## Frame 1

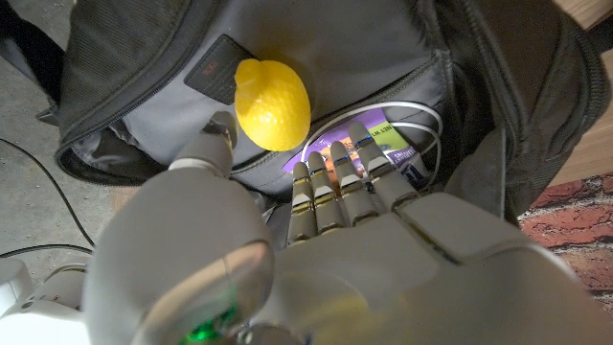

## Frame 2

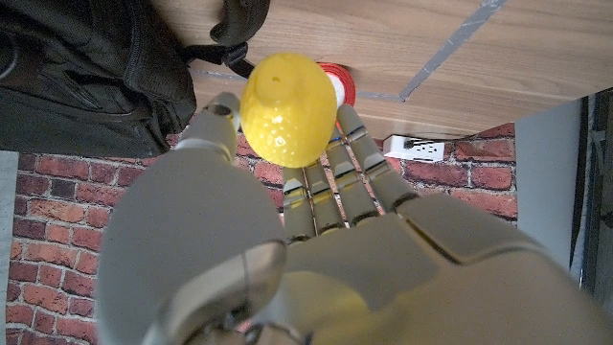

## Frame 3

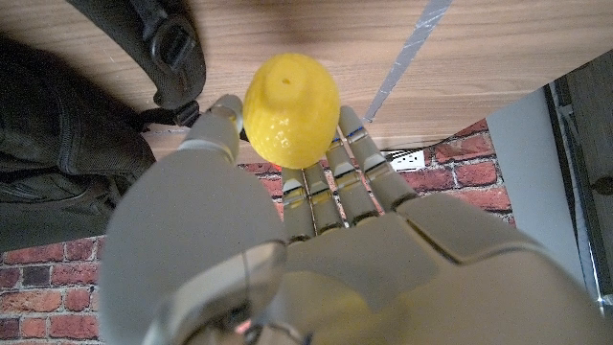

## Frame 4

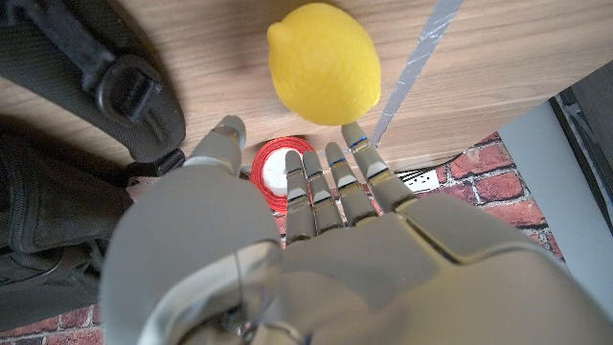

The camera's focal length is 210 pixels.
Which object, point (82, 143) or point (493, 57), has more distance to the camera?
Point (82, 143)
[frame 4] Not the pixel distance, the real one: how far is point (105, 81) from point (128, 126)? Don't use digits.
Twenty-seven millimetres
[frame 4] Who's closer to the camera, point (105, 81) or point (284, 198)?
Point (105, 81)
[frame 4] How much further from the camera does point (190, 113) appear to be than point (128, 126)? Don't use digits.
Seventy-six millimetres
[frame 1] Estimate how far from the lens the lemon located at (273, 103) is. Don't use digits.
One hundred fifty-two millimetres
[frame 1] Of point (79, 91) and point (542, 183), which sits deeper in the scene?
Point (542, 183)
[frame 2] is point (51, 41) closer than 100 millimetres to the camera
No
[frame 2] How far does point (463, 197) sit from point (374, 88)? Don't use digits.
Four hundred fifty-two millimetres
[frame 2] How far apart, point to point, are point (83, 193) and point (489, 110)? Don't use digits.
One thousand one hundred twenty-two millimetres
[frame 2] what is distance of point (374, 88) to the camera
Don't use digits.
Three hundred fifty-five millimetres
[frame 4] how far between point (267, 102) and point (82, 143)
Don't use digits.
One hundred ninety-nine millimetres
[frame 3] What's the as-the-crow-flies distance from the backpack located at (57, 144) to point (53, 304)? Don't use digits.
Eight hundred twenty-two millimetres
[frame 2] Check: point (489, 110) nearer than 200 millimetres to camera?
No
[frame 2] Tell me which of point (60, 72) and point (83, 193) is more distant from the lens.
Point (83, 193)
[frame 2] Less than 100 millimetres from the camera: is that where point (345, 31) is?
No
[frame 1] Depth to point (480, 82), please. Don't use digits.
One hundred fifty-seven millimetres
